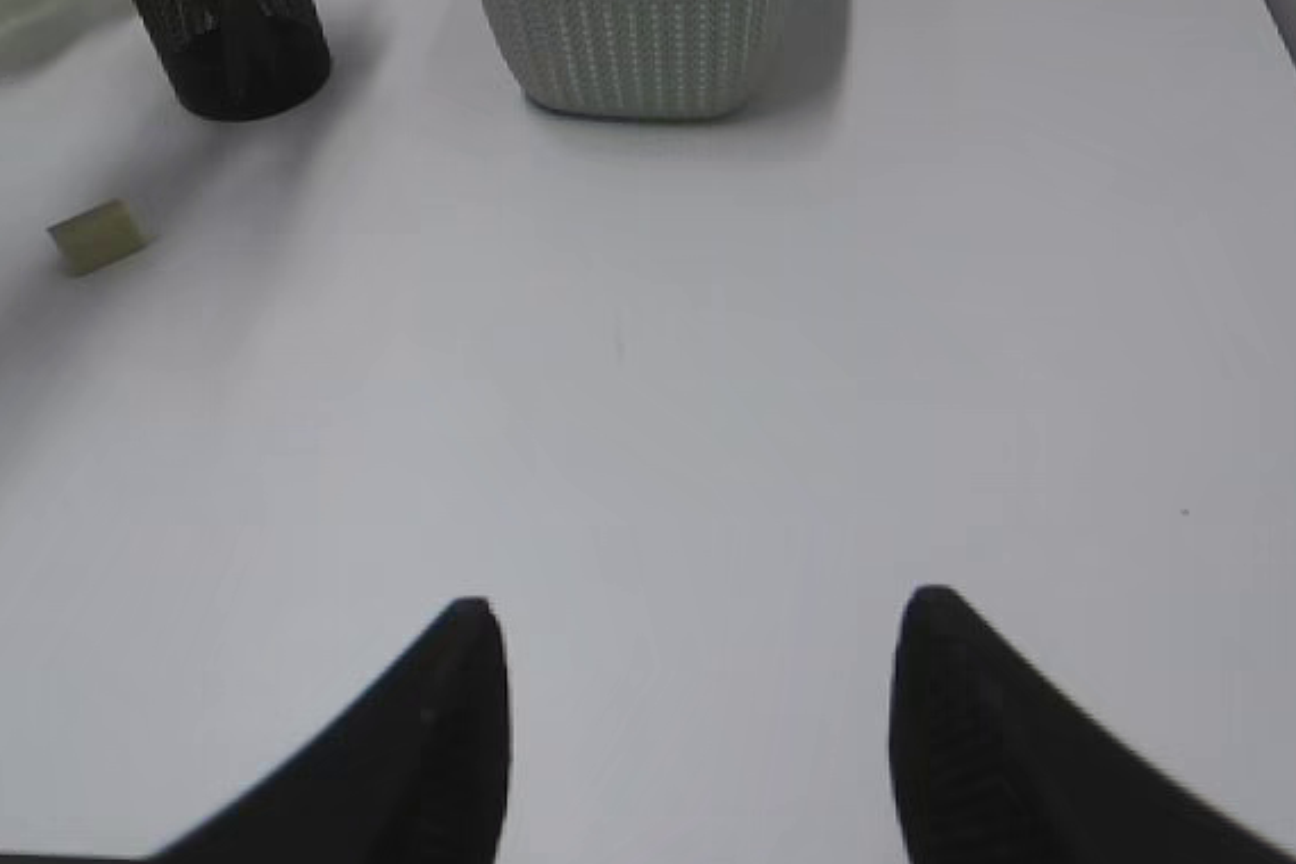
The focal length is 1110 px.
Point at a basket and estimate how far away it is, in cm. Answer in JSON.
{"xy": [683, 51], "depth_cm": 49.2}
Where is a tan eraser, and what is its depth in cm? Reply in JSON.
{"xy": [98, 237], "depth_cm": 47.0}
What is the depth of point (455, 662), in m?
0.101
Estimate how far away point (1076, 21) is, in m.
0.572
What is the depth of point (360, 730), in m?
0.090
